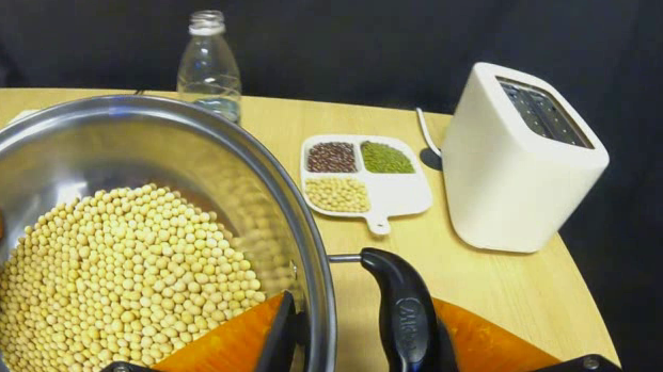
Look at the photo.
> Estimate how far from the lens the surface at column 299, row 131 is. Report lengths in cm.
~51.2 centimetres
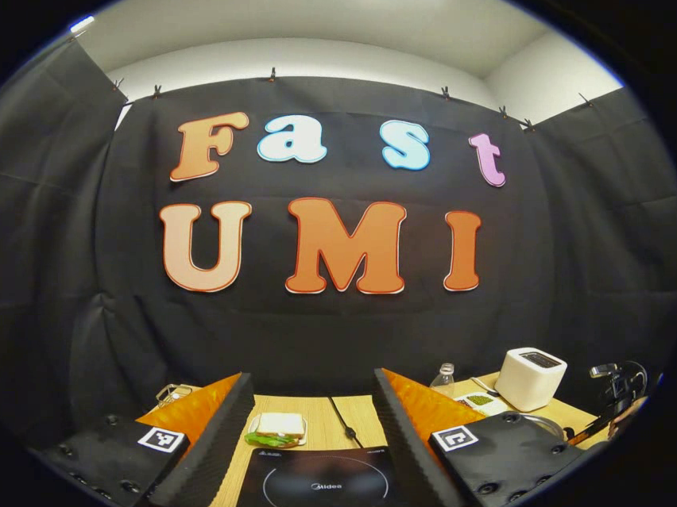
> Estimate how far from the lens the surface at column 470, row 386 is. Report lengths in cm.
~64.3 centimetres
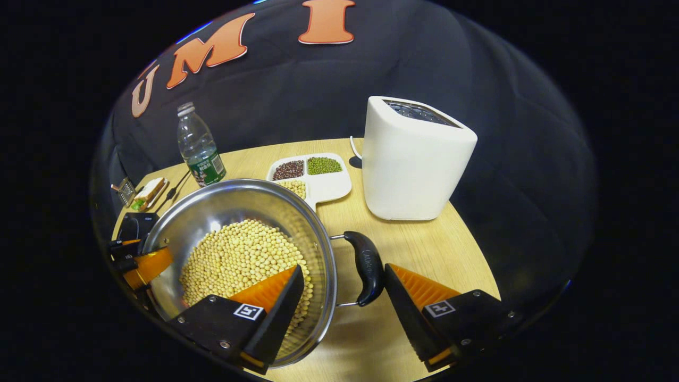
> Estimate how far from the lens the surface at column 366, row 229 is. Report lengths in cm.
~22.8 centimetres
